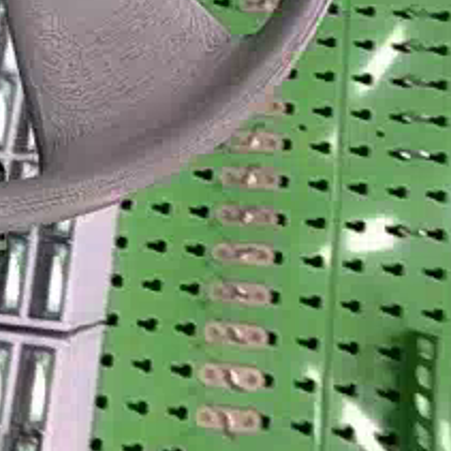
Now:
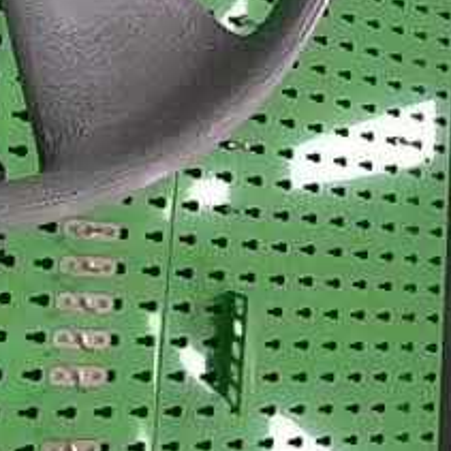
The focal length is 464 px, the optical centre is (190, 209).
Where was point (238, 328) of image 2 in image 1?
[424, 377]
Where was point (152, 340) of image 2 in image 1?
[313, 385]
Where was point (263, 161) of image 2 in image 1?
[448, 171]
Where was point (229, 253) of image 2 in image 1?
[407, 285]
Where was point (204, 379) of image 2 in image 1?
[381, 441]
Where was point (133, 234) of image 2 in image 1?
[288, 258]
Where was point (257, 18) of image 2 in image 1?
[429, 7]
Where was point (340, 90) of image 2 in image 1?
out of view
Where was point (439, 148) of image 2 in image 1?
out of view
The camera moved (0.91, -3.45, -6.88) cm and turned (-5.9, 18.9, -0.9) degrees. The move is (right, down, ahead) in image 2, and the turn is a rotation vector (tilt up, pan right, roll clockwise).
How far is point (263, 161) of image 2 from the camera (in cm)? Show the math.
In image 1: (448, 171)
Lens distortion: small
Corrected for the turn = (448, 171) rotated by (5.9, -18.9, 0.9) degrees = (276, 132)
Parallax in y = 132 − 161 = -29 px
Pixels from centre = 132 − 209 = -77 px
Depth = (focal length × move down − pixels from centre × move ahead) ÷ parallax = (464 × (-3.45) − (-77) × (-6.88)) ÷ (-29) = (-1600.8 − 529.76) ÷ (-29) = -2130.56 ÷ (-29) = 73.5 cm
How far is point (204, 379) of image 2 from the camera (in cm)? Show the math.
In image 1: (381, 441)
Lens distortion: small
Corrected for the turn = (381, 441) rotated by (5.9, -18.9, 0.9) degrees = (211, 371)
Parallax in y = 371 − 379 = -8 px, too small to triangulate
Depth by eye ≈ 68.3 cm
